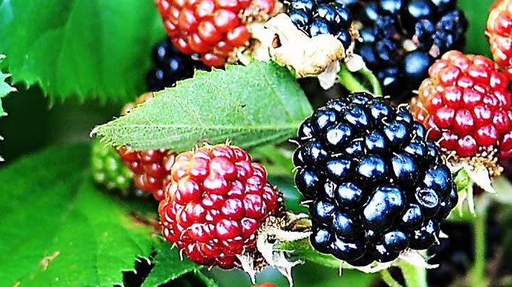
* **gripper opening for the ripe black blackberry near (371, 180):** 19mm
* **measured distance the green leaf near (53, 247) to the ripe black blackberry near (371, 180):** 60mm
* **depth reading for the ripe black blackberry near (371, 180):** 171mm
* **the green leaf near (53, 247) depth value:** 204mm
